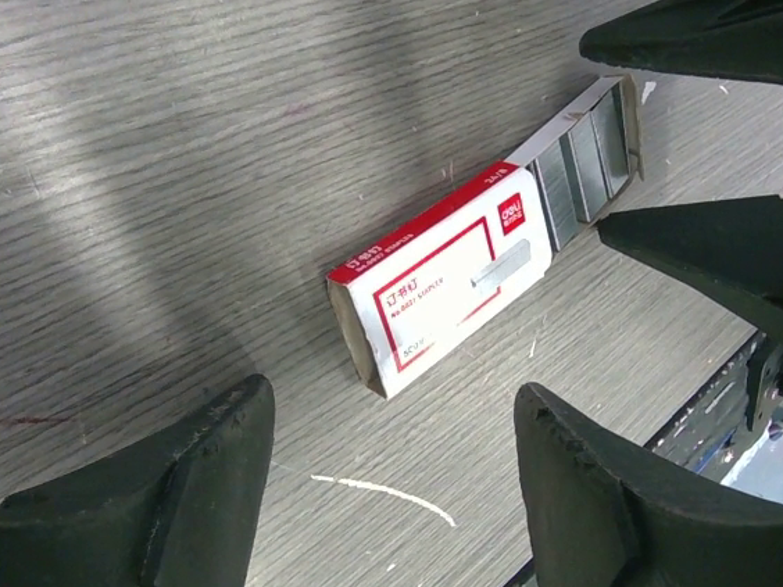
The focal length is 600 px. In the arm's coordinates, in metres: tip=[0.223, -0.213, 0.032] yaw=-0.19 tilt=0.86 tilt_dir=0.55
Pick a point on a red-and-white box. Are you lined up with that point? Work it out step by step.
Red-and-white box: at (421, 289)
Going straight down, the gripper lands at: (338, 365)
Gap right in the picture ≈ 0.017 m
Gap up in the picture ≈ 0.022 m
Picture right, in the arm's axes = (cos(yaw), sin(yaw)) = (cos(-0.19), sin(-0.19)) = (0.982, -0.189)
Picture up, in the arm's axes = (-sin(yaw), cos(yaw)) = (0.189, 0.982)
Move = gap right · picture right + gap up · picture up = 0.017 · (0.982, -0.189) + 0.022 · (0.189, 0.982) = (0.021, 0.018) m
New position = tip + move = (0.223, -0.213) + (0.021, 0.018) = (0.244, -0.195) m
Distance to move = √(0.021² + 0.018²) = 0.028 m
Lined up (within 0.02 m)? 0.028 ≥ 0.02, so no
